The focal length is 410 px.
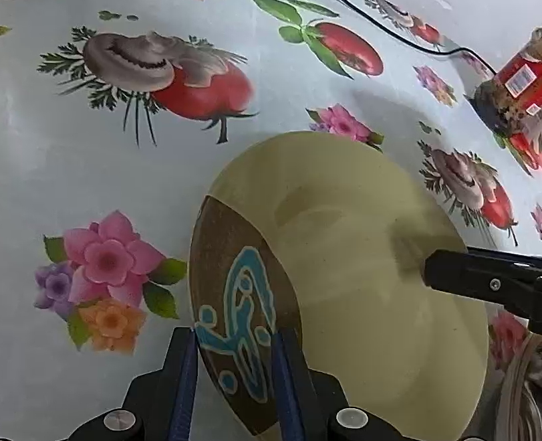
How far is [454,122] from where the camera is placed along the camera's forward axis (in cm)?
34.6

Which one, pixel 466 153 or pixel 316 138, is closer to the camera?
pixel 316 138

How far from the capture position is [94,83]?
0.628 feet

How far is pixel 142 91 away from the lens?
0.20 metres

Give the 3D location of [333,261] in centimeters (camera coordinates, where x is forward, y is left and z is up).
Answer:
(17.1, -2.6, -1.7)

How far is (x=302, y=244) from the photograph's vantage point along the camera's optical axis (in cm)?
16.7

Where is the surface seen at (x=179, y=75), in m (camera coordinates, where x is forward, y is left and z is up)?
(0.220, 0.051, 0.083)

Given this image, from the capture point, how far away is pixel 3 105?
16.2 centimetres

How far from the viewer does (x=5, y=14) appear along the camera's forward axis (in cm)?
19.1

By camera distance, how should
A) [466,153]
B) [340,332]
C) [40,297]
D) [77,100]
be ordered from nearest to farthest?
1. [40,297]
2. [340,332]
3. [77,100]
4. [466,153]

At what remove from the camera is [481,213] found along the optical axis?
288 millimetres

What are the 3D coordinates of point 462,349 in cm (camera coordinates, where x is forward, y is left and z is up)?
(17.2, -9.2, -5.9)

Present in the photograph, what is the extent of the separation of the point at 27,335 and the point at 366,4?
43.9 cm

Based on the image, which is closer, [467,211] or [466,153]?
[467,211]

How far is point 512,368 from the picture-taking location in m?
0.17

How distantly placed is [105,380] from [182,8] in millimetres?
244

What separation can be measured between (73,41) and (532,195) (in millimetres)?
418

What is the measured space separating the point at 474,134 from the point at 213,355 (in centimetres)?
34.1

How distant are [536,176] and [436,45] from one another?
7.53 inches

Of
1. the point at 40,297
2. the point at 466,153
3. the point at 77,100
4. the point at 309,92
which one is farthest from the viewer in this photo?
the point at 466,153

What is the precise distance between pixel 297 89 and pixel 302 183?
11.0 centimetres

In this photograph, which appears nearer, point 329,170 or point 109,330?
point 109,330

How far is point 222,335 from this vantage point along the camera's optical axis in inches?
4.88
